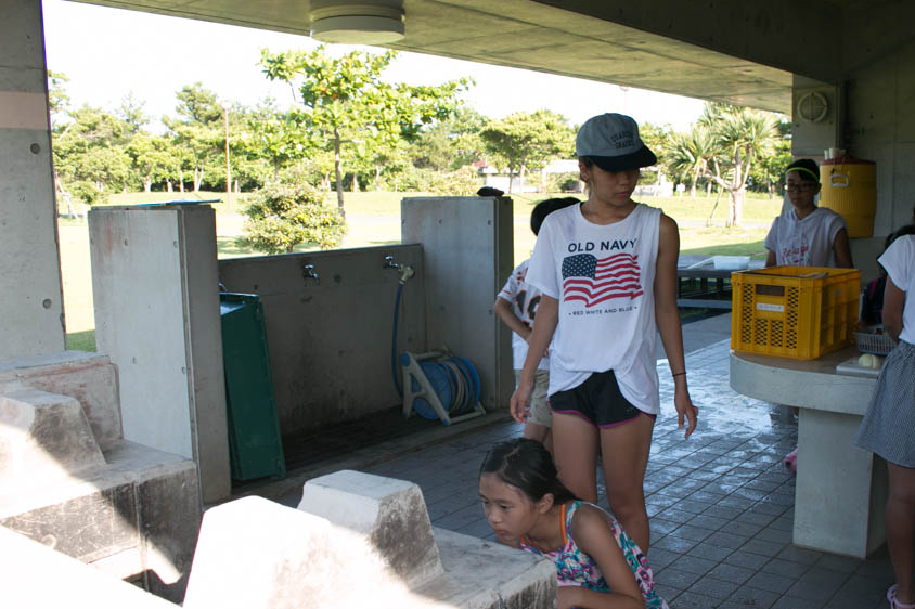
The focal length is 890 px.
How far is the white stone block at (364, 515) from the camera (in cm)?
164.9
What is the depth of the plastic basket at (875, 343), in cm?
417.6
